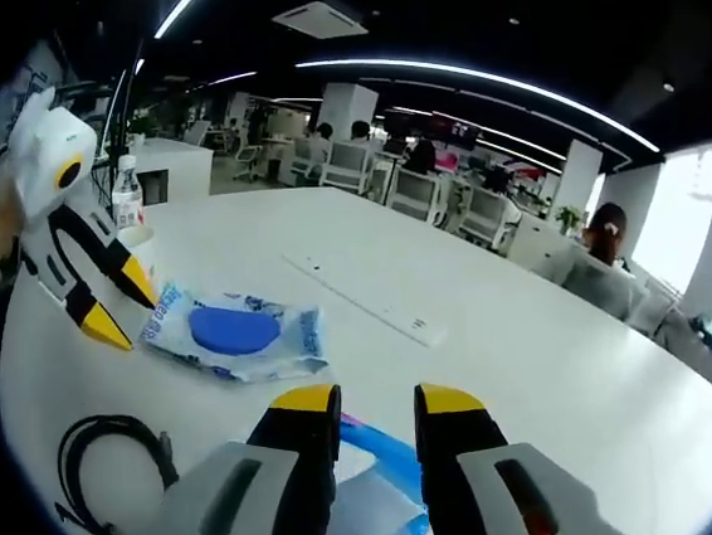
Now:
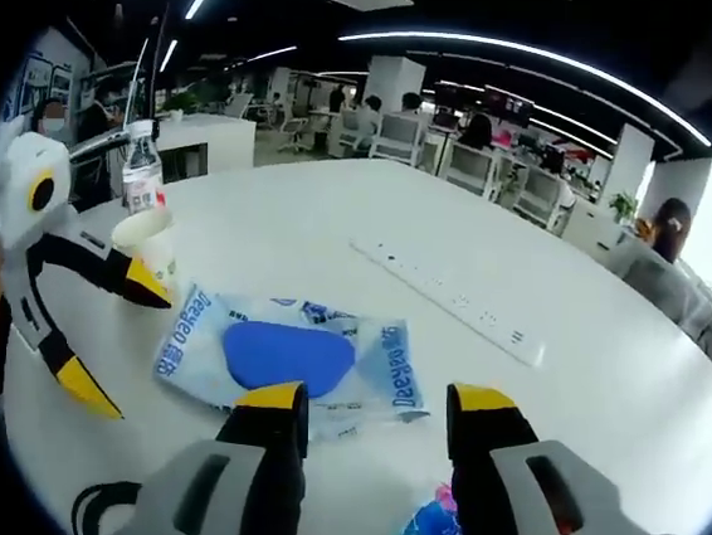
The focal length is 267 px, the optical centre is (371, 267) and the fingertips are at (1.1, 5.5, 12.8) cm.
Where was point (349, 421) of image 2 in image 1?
[270, 364]
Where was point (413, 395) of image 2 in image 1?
[316, 351]
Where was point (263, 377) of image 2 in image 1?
[218, 342]
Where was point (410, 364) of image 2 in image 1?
[316, 332]
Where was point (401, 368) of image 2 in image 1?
[310, 334]
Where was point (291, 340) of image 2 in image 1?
[236, 319]
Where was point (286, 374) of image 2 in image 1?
[231, 338]
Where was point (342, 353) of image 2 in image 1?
[271, 327]
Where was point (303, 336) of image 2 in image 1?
[245, 317]
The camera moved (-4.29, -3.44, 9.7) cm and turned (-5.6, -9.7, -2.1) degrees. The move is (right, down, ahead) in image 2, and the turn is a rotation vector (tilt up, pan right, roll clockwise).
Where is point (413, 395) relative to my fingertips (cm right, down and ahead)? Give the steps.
Match in image 1: (316, 351)
Lens distortion: too large to triangulate
Depth: about 17.1 cm
Right of the camera: about 3.0 cm
Down from the camera: about 9.0 cm
From the fingertips = (right, down, depth) - fingertips = (3.0, 9.0, 17.1) - (1.1, 5.5, 12.8) = (1.9, 3.5, 4.3) cm
Would closing now pinch that exact spot? no
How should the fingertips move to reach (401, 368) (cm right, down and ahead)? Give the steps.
Match in image 1: (310, 334)
Lens distortion: small
Without the rotation = (310, 334) rotated by (5.6, 9.7, 2.1) degrees = (355, 304)
Parallax in y = 304 - 368 = -64 px
Pixels from centre = 304 - 267 = 37 px
Depth = (focal length * move down - pixels from centre * move ahead) / parallax = (267 * (-3.44) - 37 * 9.7) / (-64) = (-918.48 - 358.9) / (-64) = -1277.38 / (-64) = 20.0 cm
Right of the camera: about 2.4 cm
Down from the camera: about 8.0 cm
From the fingertips = (right, down, depth) - fingertips = (2.4, 8.0, 20.0) - (1.1, 5.5, 12.8) = (1.3, 2.5, 7.2) cm
Would closing now pinch that exact spot? no
